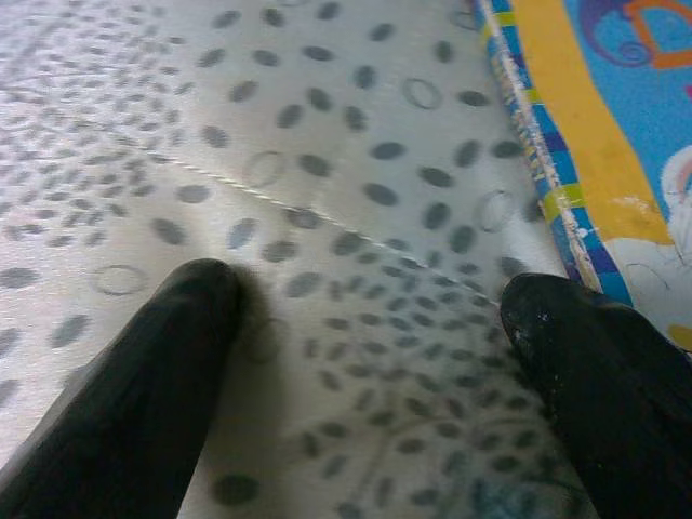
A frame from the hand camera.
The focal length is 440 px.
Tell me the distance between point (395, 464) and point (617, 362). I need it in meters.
0.046 meters
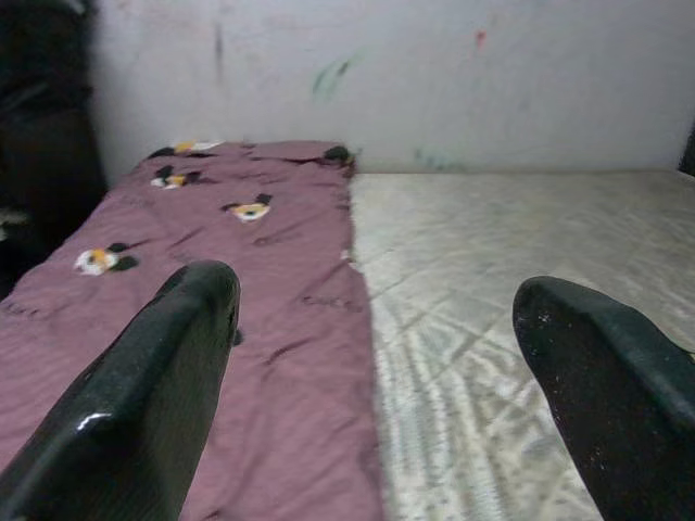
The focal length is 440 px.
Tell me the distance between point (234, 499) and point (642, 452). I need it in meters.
0.468 meters
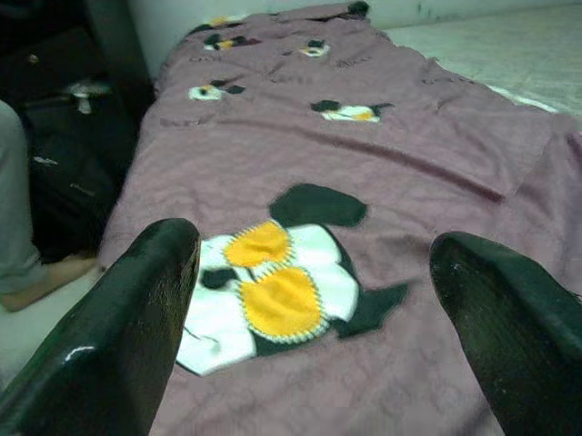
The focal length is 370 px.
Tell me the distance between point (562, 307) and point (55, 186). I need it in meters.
1.044 meters
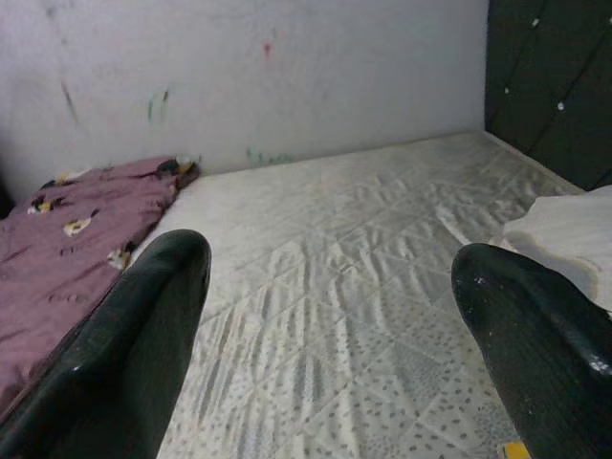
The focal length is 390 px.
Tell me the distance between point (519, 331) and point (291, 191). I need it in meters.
1.099 meters
